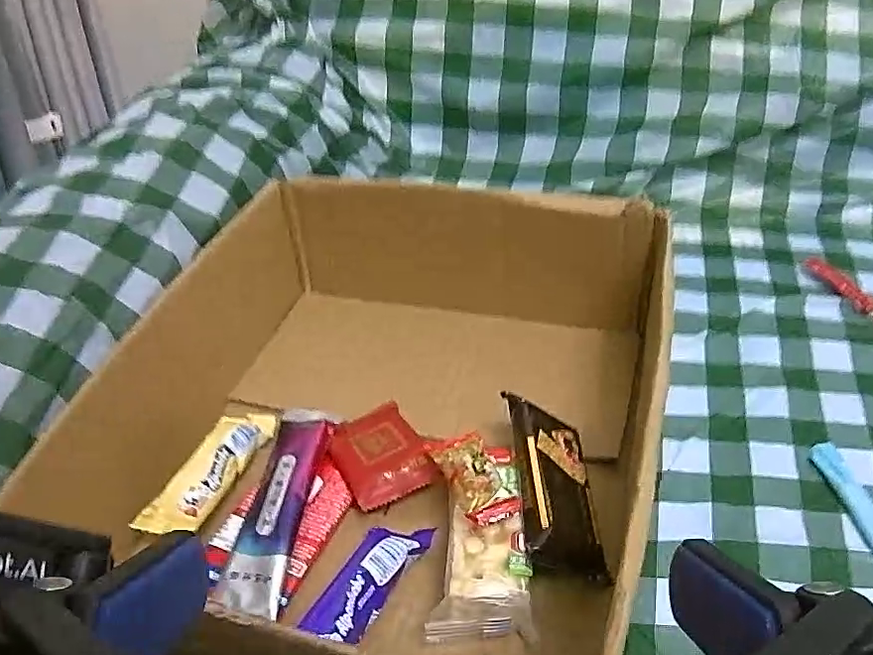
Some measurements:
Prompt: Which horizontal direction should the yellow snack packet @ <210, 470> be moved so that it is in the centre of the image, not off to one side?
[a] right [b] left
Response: a

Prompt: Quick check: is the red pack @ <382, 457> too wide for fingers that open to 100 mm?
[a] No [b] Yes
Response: a

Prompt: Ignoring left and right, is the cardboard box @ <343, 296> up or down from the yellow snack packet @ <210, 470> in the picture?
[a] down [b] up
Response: b

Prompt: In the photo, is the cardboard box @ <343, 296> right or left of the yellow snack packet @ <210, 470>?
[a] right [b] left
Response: a

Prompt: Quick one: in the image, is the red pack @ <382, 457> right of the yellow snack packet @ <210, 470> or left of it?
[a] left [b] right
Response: b

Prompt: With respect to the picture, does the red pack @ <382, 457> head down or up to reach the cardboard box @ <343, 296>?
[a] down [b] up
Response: b

